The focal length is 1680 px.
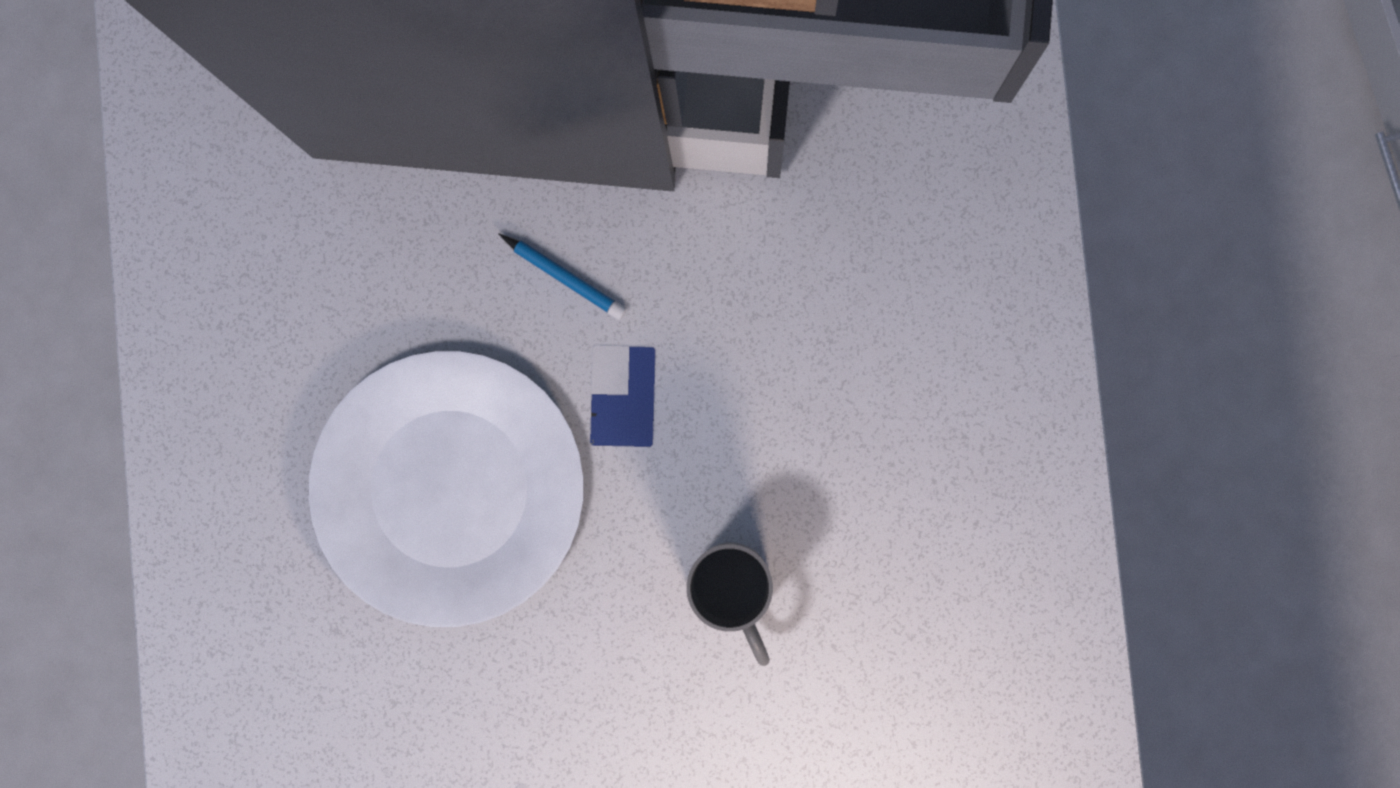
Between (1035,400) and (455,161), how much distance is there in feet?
1.742

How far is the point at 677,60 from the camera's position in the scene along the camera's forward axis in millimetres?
1100

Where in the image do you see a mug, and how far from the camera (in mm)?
(732,592), 1420 mm

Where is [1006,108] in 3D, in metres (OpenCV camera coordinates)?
(0.264, -0.246, 1.449)

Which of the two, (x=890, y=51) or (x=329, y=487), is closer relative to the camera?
(x=890, y=51)

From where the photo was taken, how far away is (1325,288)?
6.802ft

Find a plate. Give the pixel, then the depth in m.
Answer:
(445, 489), 1.432 m

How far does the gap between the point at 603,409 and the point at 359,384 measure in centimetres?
20.8

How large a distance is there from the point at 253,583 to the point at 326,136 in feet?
1.267

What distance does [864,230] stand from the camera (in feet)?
4.737

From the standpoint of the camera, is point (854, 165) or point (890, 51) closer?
point (890, 51)

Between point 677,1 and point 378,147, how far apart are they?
36.4 centimetres

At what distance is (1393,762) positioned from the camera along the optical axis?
2029 millimetres

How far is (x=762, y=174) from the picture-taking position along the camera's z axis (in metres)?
1.436

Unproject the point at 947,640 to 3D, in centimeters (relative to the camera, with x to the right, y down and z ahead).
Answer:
(20.9, 20.8, 141.6)

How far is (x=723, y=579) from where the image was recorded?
55.93 inches

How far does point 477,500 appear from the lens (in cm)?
143.1

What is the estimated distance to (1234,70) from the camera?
6.878 ft
